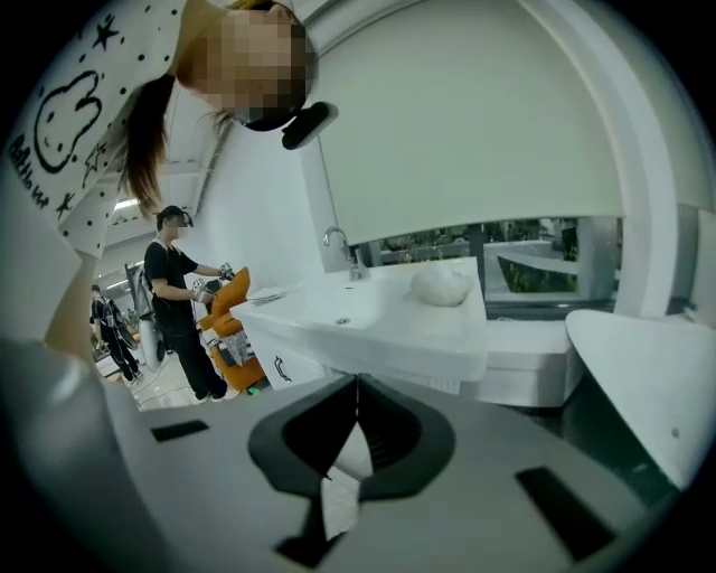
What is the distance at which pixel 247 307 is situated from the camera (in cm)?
74.8

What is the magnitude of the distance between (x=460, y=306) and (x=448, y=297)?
0.03m

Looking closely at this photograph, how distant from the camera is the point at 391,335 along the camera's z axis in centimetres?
25.0

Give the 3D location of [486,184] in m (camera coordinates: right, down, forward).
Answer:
(0.525, -0.442, 0.537)

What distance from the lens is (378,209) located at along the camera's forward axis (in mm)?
848

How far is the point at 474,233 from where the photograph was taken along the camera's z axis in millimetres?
676

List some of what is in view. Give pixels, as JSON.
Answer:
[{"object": "sink basin", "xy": [358, 318]}, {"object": "orange seat", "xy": [229, 297]}]

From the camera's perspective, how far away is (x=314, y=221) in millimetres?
923

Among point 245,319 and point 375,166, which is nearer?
point 245,319

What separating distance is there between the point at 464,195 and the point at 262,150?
55.81 inches

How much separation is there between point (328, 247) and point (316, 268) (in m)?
0.14

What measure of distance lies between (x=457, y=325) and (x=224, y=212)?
101.65 inches

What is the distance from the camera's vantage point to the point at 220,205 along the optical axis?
1737 mm

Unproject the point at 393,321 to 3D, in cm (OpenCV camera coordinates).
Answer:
(7.0, 6.4, 34.4)

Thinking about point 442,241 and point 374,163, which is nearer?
point 374,163

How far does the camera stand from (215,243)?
90.24 inches

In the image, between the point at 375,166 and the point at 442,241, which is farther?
the point at 442,241

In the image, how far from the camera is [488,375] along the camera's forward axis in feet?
2.04
